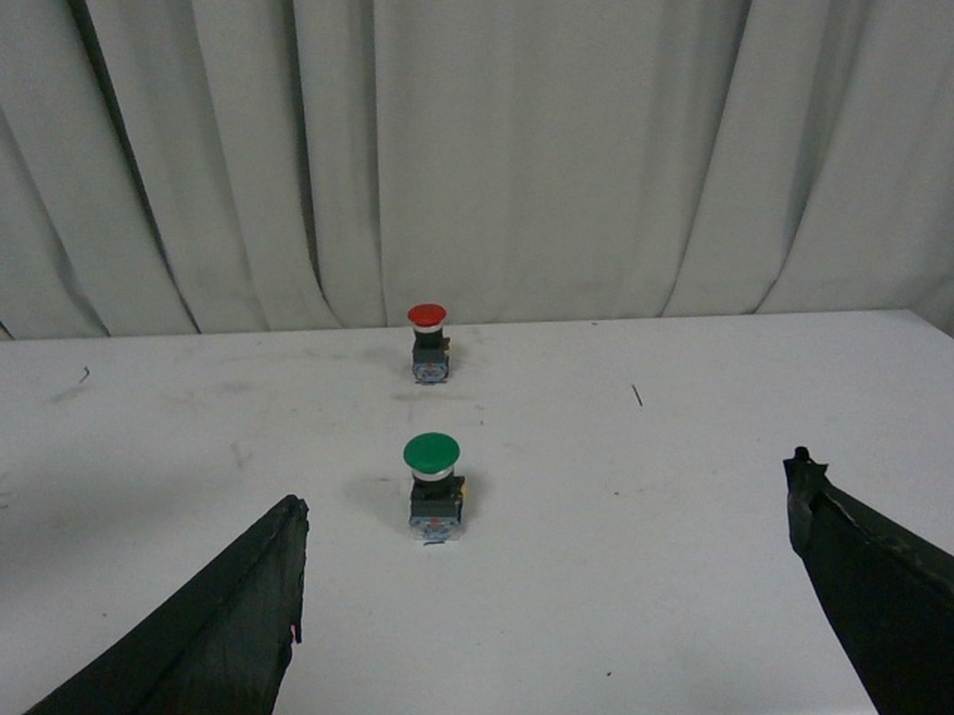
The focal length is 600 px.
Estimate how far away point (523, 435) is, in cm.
54.0
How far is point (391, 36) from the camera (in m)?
0.526
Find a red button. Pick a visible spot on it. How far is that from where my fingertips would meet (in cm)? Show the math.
Where the fingertips would meet: pixel (524, 497), depth ≈ 10.0 cm
Red button: pixel (428, 313), depth ≈ 58.6 cm
Ahead = object depth - fingertip depth = 58.6 - 10.0 = 48.6 cm
Right of the fingertips ≈ -5.7 cm
Down from the fingertips ≈ -7.3 cm
Total distance = √(ahead² + right² + down²) = √(48.6² + (-5.7)² + (-7.3)²) = 49.5 cm
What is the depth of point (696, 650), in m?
0.358
